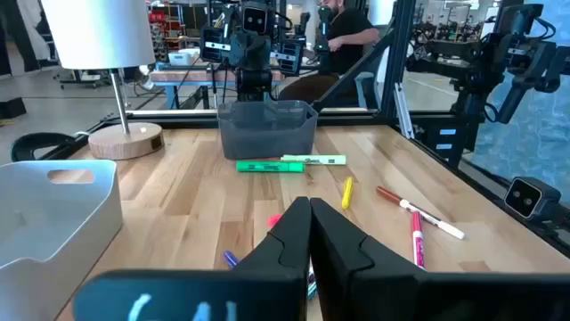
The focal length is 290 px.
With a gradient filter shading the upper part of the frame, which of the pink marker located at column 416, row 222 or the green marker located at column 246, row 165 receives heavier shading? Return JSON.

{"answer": "the green marker"}

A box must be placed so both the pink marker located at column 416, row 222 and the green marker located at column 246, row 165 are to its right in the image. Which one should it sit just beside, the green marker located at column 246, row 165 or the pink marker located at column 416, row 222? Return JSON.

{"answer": "the green marker"}

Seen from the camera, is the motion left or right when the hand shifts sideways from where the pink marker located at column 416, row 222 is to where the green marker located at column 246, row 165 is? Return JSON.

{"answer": "left"}

